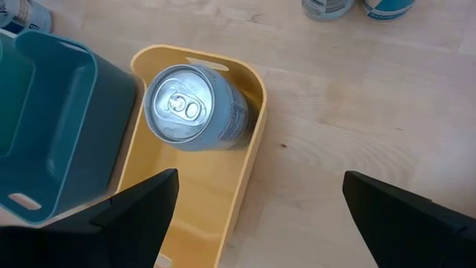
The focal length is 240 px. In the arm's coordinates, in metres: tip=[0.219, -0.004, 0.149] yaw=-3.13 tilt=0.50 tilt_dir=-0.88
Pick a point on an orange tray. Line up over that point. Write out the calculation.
Orange tray: pixel (249, 152)
Where the gripper would land: (297, 156)
Gap right in the picture ≈ -0.030 m
Gap up in the picture ≈ 0.007 m
Picture right, in the arm's axes = (cos(yaw), sin(yaw)) = (cos(-3.13), sin(-3.13)) = (-1.000, -0.012)
Picture up, in the arm's axes = (-sin(yaw), cos(yaw)) = (0.012, -1.000)
Move = gap right × picture right + gap up × picture up = -0.030 × (-1.000, -0.012) + 0.007 × (0.012, -1.000) = (0.030, -0.007) m
Target = tip + move = (0.219, -0.004) + (0.030, -0.007) = (0.249, -0.011) m
Length of the move = √(0.030² + (-0.007)²) = 0.031 m
Lined up before the move (within 0.02 m)? 0.031 ≥ 0.02, so no
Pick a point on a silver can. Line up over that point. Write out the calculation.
Silver can: pixel (192, 108)
Where the gripper would land: (297, 156)
Gap right in the picture ≈ -0.057 m
Gap up in the picture ≈ 0.039 m
Picture right, in the arm's axes = (cos(yaw), sin(yaw)) = (cos(-3.13), sin(-3.13)) = (-1.000, -0.012)
Picture up, in the arm's axes = (-sin(yaw), cos(yaw)) = (0.012, -1.000)
Move = gap right × picture right + gap up × picture up = -0.057 × (-1.000, -0.012) + 0.039 × (0.012, -1.000) = (0.057, -0.038) m
Target = tip + move = (0.219, -0.004) + (0.057, -0.038) = (0.276, -0.042) m
Length of the move = √(0.057² + (-0.038)²) = 0.069 m
Lined up before the move (within 0.02 m)? 0.069 ≥ 0.02, so no
